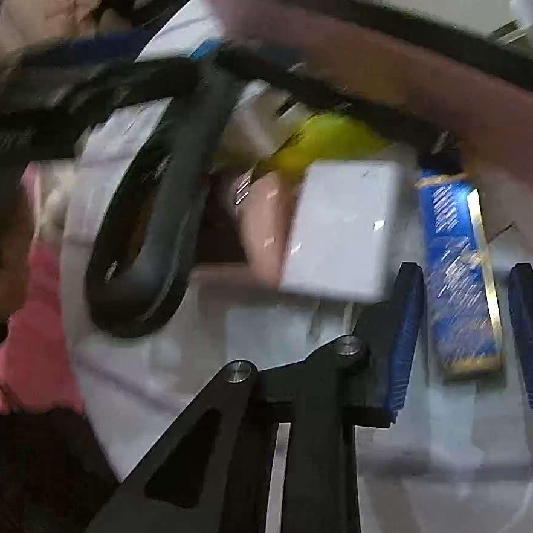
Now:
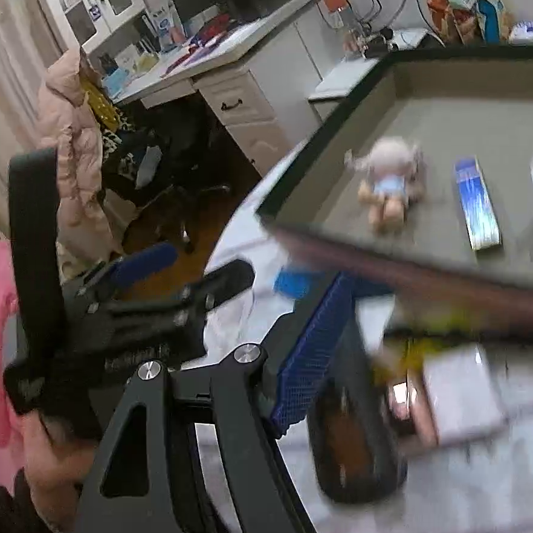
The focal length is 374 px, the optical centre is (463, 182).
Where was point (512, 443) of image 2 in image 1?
hidden
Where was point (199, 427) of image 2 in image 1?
[73, 219]
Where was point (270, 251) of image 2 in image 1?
[204, 26]
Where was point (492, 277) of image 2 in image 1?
[428, 23]
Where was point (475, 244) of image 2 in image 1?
hidden
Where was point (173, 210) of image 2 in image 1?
hidden
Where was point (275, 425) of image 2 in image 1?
on the gripper
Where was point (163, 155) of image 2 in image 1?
out of view
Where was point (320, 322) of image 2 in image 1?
on the gripper
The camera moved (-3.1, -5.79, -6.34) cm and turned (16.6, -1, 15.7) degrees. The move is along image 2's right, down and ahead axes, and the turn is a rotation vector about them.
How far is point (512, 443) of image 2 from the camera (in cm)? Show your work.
Match in image 1: hidden, so can't triangulate
Estimated depth ~ 16.2 cm
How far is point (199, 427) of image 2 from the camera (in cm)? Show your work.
Match in image 1: (73, 219)
Lens distortion: too large to triangulate
Estimated depth ~ 18.6 cm
